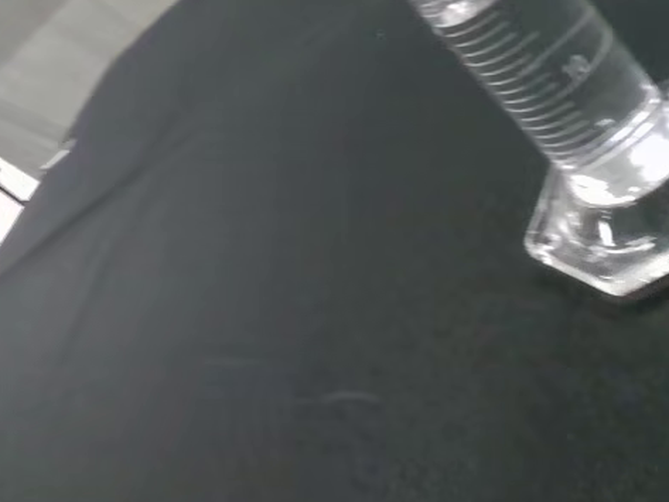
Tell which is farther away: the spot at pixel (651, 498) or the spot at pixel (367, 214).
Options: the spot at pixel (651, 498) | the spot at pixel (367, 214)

the spot at pixel (367, 214)

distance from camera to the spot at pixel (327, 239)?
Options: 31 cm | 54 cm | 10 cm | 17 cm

31 cm

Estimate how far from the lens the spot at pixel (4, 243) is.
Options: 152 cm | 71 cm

71 cm

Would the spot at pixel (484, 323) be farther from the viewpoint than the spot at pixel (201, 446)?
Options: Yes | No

No

